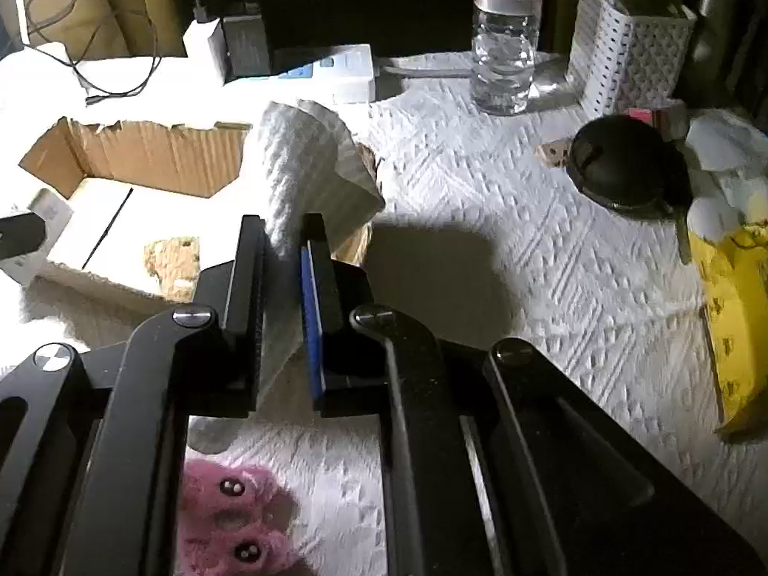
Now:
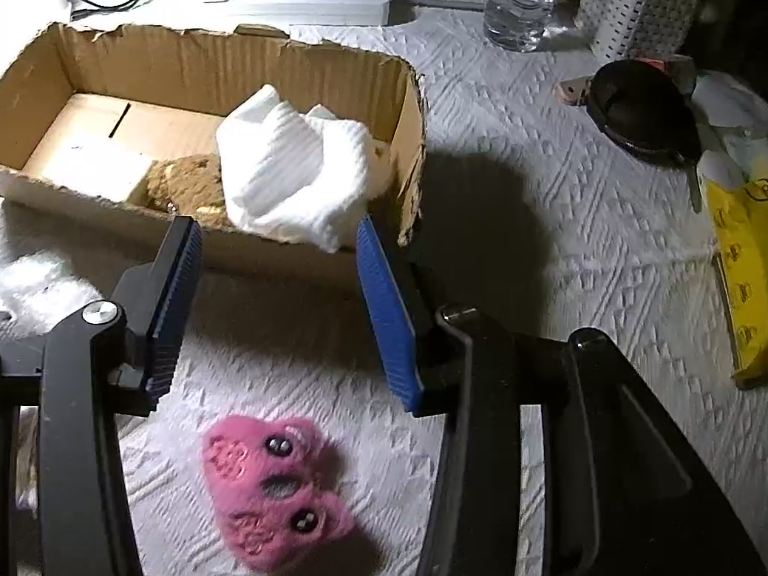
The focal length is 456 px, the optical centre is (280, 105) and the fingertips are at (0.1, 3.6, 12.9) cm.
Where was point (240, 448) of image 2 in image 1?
[198, 485]
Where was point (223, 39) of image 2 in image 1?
[205, 132]
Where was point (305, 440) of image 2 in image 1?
[258, 484]
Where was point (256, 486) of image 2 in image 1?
[207, 518]
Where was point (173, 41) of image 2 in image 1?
[164, 134]
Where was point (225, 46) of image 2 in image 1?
[208, 137]
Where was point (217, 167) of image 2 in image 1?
[197, 246]
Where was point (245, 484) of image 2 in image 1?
[197, 516]
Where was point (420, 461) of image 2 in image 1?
[367, 512]
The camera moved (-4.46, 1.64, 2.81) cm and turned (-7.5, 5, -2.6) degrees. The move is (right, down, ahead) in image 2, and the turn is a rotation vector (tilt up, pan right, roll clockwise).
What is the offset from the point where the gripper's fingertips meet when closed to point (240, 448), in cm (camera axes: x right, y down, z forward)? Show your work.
Same point in image 1: (198, 485)
Lens distortion: too large to triangulate
Estimated depth ≈ 14.7 cm
Right of the camera ≈ -1.6 cm
Down from the camera ≈ 14.0 cm
Offset = (right, down, depth) − fingertips = (-1.6, 14.0, 14.7) − (0.1, 3.6, 12.9) = (-1.7, 10.4, 1.8) cm
Would the fingertips close on that exact spot? no
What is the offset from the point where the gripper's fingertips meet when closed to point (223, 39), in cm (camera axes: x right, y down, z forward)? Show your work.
Same point in image 1: (205, 132)
Lens distortion: small
Corrected for the turn = (205, 132) rotated by (7.5, -5, 2.6) degrees = (163, 68)
Parallax in x = 163 − 223 = -60 px
Pixels from centre = 163 − 280 = -117 px
Depth = (focal length × move right − pixels from centre × move ahead) / parallax = (456 × (-4.46) − (-117) × 2.81) / (-60) = (-2033.76 − (-328.77)) / (-60) = -1704.99 / (-60) = 28.4 cm
Right of the camera = (x − centre x) × depth / focal length = (223 − 280) × 28.4 / 456 = -3.5 cm
Down from the camera = (y − centre y) × depth / focal length = (39 − 105) × 28.4 / 456 = -4.1 cm
Offset = (right, down, depth) − fingertips = (-3.5, -4.1, 28.4) − (0.1, 3.6, 12.9) = (-3.6, -7.7, 15.5) cm
Would the fingertips close on that exact spot? no
